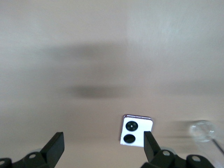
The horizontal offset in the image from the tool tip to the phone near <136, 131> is 8 centimeters right.
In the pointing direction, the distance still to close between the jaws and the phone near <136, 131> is 19 centimeters.
